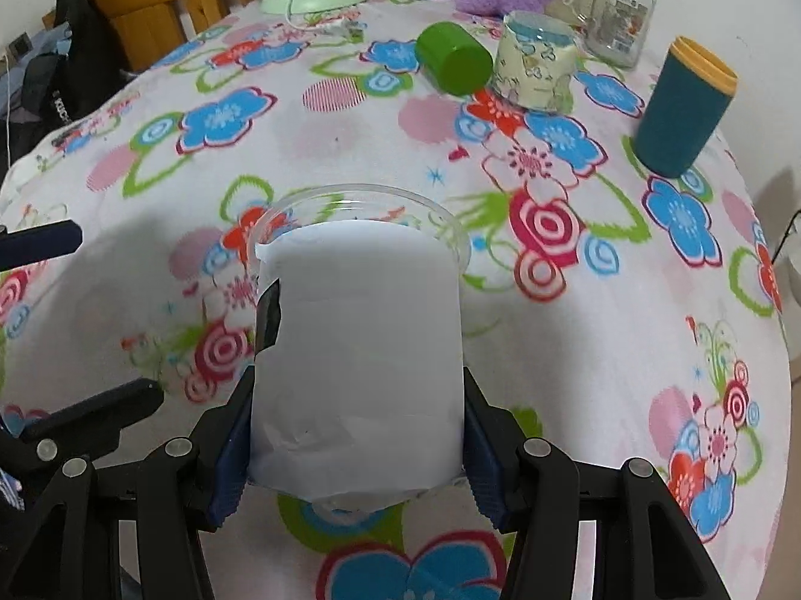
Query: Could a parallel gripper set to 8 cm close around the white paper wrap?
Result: yep
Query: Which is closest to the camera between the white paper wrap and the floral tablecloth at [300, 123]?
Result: white paper wrap
